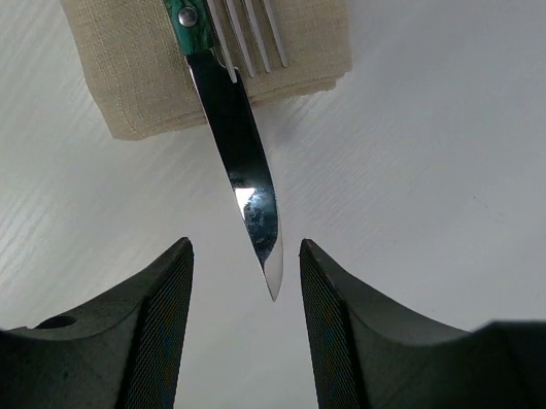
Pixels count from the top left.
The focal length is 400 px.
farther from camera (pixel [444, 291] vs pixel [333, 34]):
pixel [444, 291]
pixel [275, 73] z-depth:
0.15 meters
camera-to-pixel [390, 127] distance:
0.19 meters
